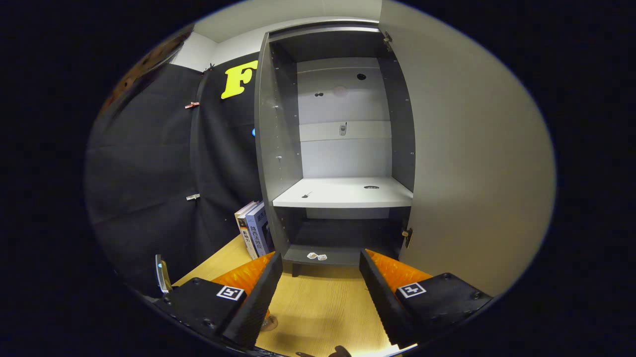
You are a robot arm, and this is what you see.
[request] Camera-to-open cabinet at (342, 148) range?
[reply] 547 millimetres
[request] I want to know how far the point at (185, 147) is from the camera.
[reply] 685 millimetres
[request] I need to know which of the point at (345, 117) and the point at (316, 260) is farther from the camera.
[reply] the point at (345, 117)
